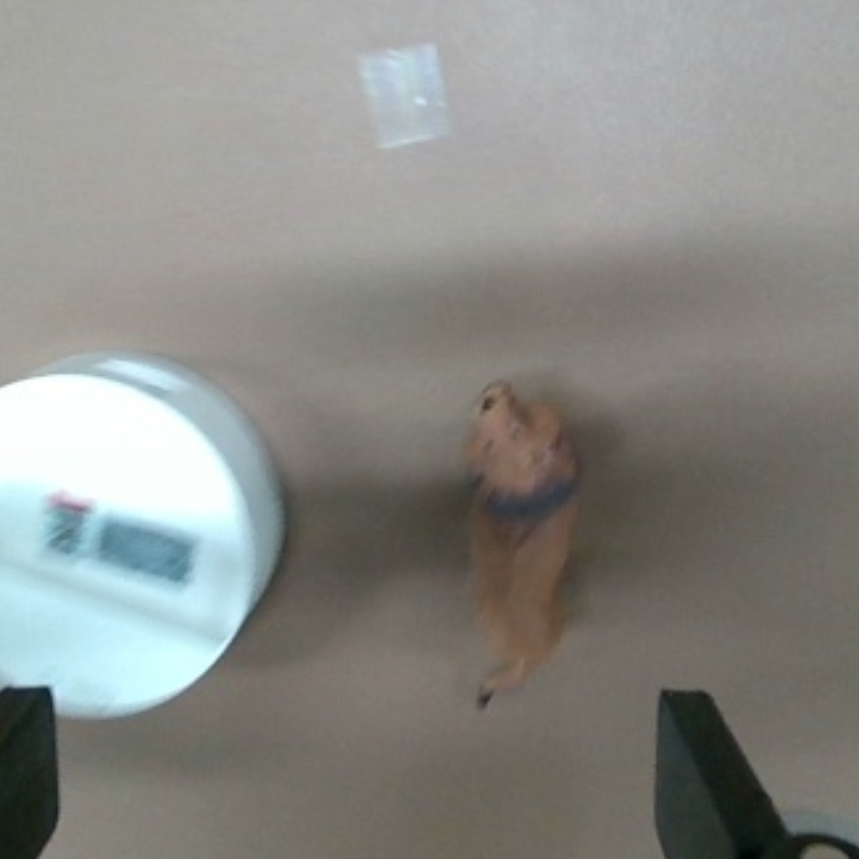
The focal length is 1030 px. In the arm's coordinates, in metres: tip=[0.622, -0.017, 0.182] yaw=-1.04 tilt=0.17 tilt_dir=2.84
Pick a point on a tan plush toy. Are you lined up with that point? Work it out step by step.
Tan plush toy: at (525, 467)
Spot straight below the gripper: (464, 400)
Error right in the image ≈ 0.023 m
Error up in the image ≈ 0.002 m
Image right, in the arm's axes = (cos(yaw), sin(yaw)) = (cos(-1.04), sin(-1.04)) = (0.506, -0.862)
Image up, in the arm's axes = (-sin(yaw), cos(yaw)) = (0.862, 0.506)
Move = error right × image right + error up × image up = 0.023 × (0.506, -0.862) + 0.002 × (0.862, 0.506) = (0.013, -0.019) m
New position = tip + move = (0.622, -0.017) + (0.013, -0.019) = (0.635, -0.036) m
Length of the move = √(0.013² + (-0.019)²) = 0.023 m
Lined up (within 0.02 m)? 0.023 ≥ 0.02, so no
